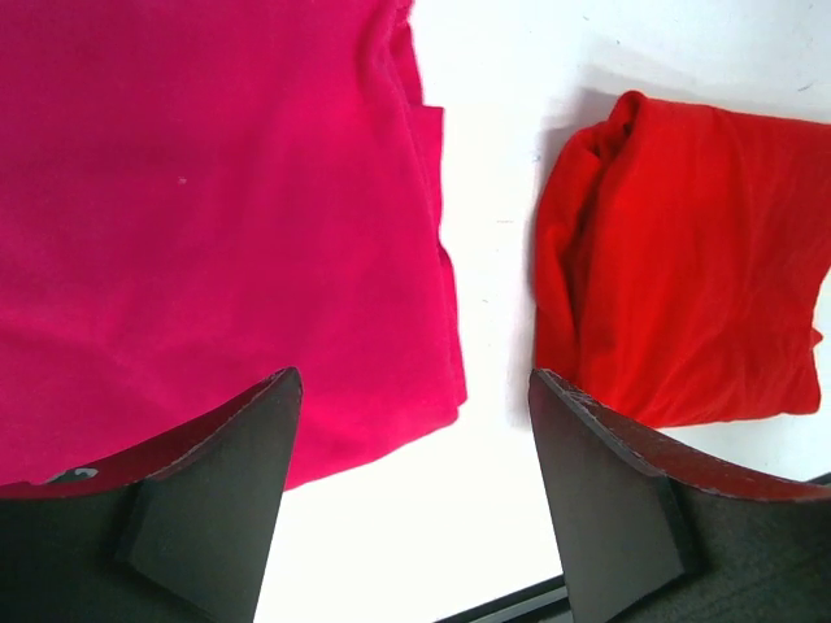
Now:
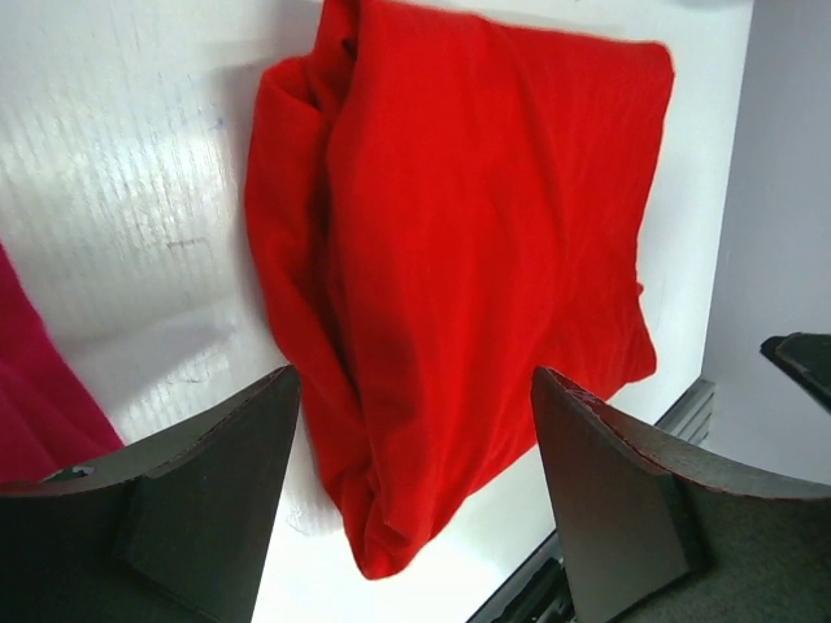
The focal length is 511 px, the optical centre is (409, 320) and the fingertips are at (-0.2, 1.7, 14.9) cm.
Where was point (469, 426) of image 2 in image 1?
[643, 379]
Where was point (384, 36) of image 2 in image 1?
[649, 123]
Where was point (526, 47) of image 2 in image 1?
[743, 128]
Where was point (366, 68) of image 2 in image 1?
[634, 141]
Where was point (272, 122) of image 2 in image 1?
[570, 163]
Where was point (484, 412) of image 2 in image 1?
[655, 373]
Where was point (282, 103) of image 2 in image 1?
[580, 153]
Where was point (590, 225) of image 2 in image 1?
[771, 265]
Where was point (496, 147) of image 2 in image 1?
[705, 196]
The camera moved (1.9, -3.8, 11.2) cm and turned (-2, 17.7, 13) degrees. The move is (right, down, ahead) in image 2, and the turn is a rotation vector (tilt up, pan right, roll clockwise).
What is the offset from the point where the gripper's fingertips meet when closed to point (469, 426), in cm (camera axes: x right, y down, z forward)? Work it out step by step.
Match in image 1: (643, 379)
Lens distortion: small
Without the rotation = (643, 379) rotated by (2, -17.7, -13) degrees = (476, 324)
Parallax in y = 324 - 426 = -102 px
Pixels from centre = 324 - 320 = 4 px
Depth = (focal length * move down - pixels from centre * move ahead) / parallax = (511 * (-3.8) - 4 * 11.2) / (-102) = (-1941.8 - 44.8) / (-102) = -1986.6 / (-102) = 19.5 cm
Right of the camera = (x - centre x) * depth / focal length = (469 - 409) * 19.5 / 511 = 2.3 cm
Down from the camera = (y - centre y) * depth / focal length = (426 - 320) * 19.5 / 511 = 4.0 cm
Offset = (right, down, depth) - fingertips = (2.3, 4.0, 19.5) - (-0.2, 1.7, 14.9) = (2.5, 2.3, 4.6) cm
Would closing now pinch that exact spot? no
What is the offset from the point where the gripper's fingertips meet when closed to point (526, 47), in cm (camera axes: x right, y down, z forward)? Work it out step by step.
Match in image 1: (743, 128)
Lens distortion: too large to triangulate
Estimated depth ≈ 18.9 cm
Right of the camera ≈ 4.4 cm
Down from the camera ≈ -10.3 cm
Offset = (right, down, depth) - fingertips = (4.4, -10.3, 18.9) - (-0.2, 1.7, 14.9) = (4.6, -12.0, 4.0) cm
Would closing now pinch that exact spot? no
